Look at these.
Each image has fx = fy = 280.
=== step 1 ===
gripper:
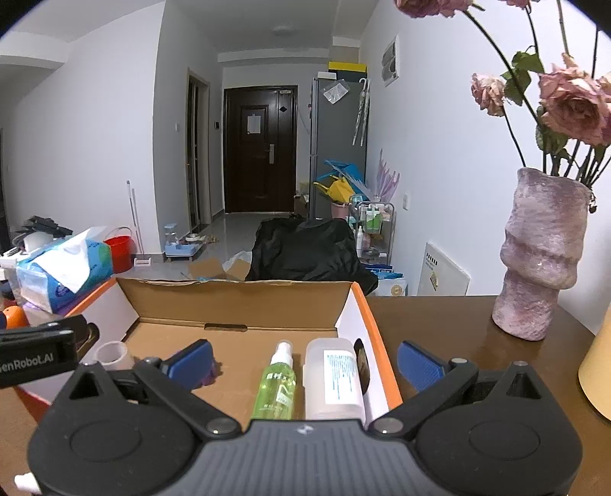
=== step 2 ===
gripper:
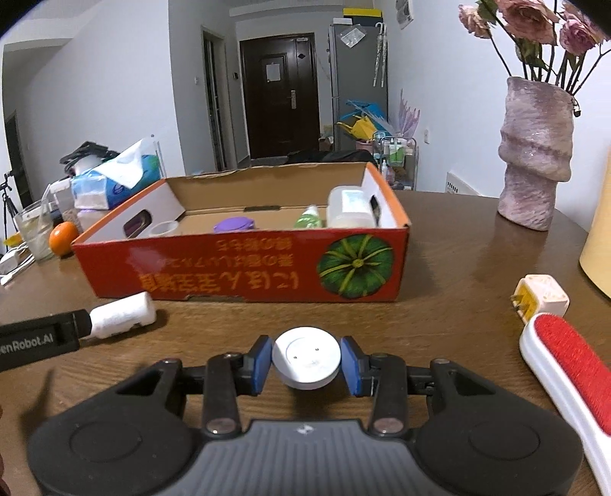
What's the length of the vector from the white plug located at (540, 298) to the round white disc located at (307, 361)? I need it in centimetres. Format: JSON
{"result_cm": 20}
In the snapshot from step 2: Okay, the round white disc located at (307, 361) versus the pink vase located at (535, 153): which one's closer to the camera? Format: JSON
{"result": "round white disc"}
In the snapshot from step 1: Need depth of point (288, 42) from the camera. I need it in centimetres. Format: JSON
{"result_cm": 311}
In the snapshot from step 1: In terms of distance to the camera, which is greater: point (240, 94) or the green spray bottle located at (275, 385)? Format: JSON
{"result": "point (240, 94)"}
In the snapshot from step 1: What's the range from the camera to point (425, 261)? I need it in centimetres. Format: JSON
{"result_cm": 132}
